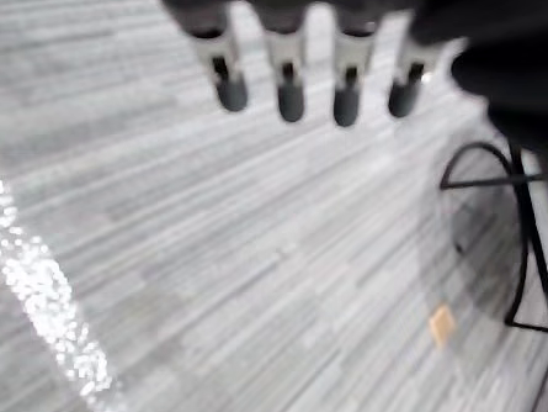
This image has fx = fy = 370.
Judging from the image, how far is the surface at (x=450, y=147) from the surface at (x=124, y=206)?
The distance is about 1010 mm.
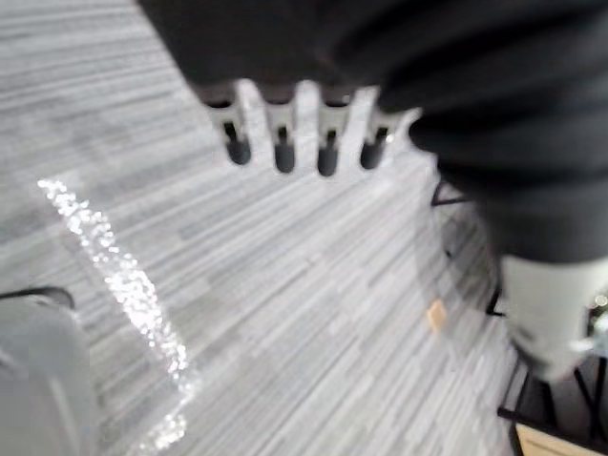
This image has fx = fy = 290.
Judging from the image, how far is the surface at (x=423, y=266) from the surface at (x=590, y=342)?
The distance is about 998 mm.
